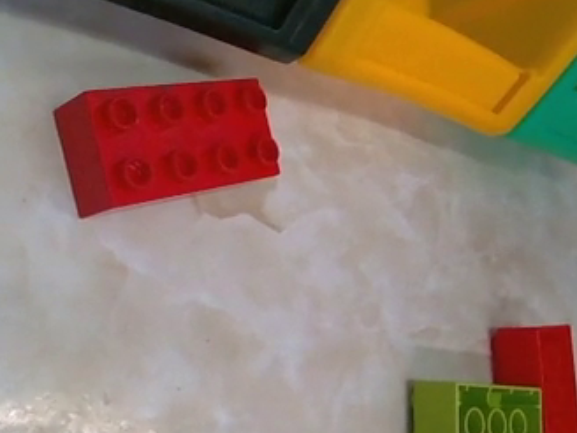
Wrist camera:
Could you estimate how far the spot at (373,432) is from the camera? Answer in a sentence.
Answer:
Judging by eye, the spot at (373,432) is 0.263 metres from the camera.
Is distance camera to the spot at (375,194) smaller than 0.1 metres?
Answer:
no
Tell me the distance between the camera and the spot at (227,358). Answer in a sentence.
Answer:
The spot at (227,358) appears at a camera distance of 0.220 metres.
